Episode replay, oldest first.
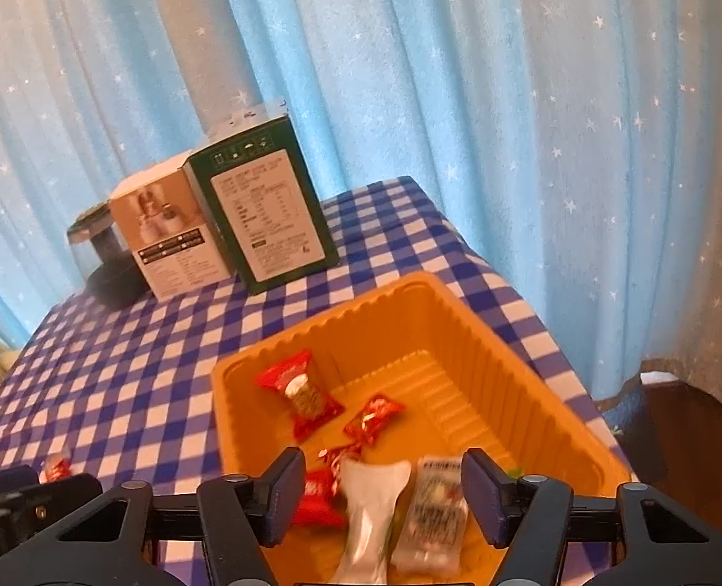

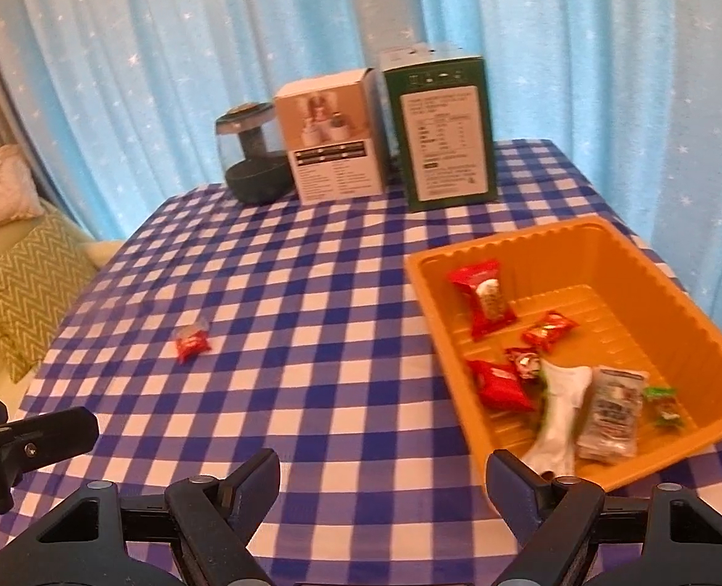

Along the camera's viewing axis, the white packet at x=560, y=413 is 11.8 in out.
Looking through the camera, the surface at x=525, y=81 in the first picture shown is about 27.8 in away.
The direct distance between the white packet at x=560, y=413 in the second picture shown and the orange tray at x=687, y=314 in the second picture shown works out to 5.4 in.
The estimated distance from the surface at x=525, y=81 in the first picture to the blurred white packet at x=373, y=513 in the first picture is 28.6 in.
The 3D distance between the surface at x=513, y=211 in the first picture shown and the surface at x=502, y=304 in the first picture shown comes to 18.6 in.
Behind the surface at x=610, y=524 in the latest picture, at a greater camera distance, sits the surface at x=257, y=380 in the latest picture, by 14.2 in.
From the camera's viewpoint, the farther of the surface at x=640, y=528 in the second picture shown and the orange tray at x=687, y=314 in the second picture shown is the orange tray at x=687, y=314 in the second picture shown.
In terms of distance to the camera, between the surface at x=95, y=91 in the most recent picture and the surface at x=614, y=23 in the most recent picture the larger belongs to the surface at x=95, y=91 in the most recent picture.
